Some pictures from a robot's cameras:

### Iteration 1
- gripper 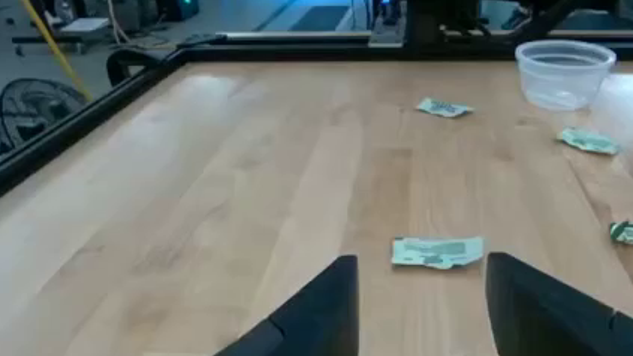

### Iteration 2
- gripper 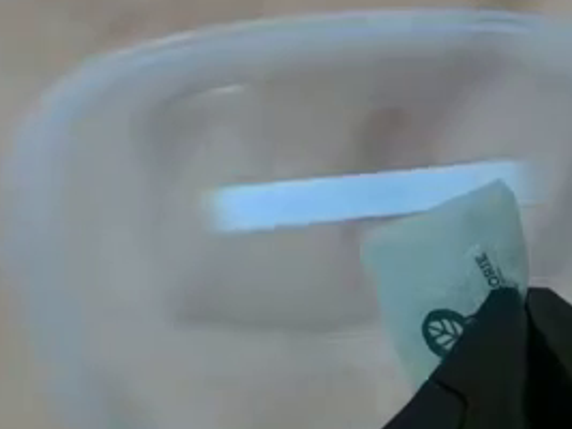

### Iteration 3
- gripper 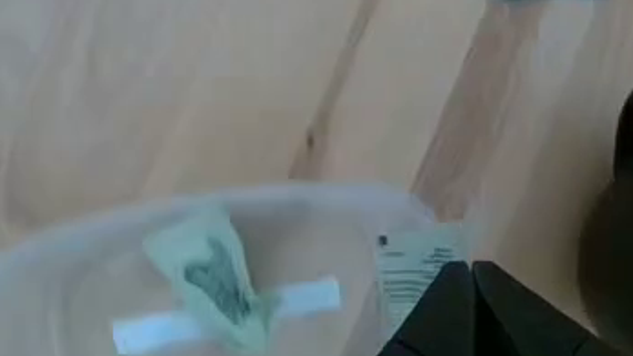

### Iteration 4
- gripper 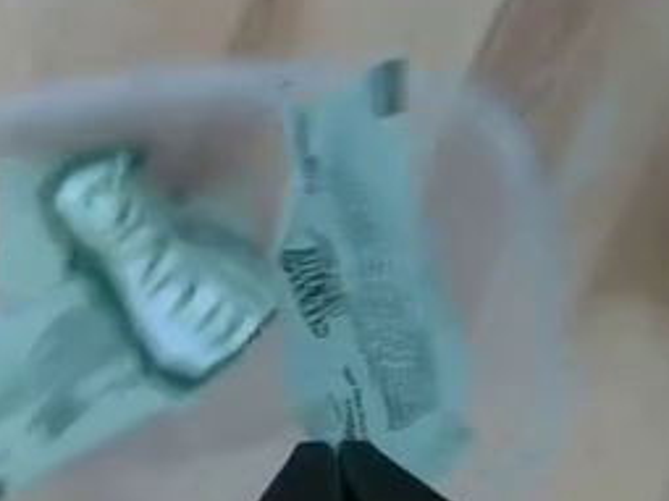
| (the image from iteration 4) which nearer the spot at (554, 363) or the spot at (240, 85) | The spot at (240, 85). |
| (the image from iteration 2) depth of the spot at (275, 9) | 17.1 centimetres. |
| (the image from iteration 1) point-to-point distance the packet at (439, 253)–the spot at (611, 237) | 12.2 centimetres. |
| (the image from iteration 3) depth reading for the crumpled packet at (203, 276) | 22.1 centimetres. |
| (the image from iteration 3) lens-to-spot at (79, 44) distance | 21.9 centimetres. |
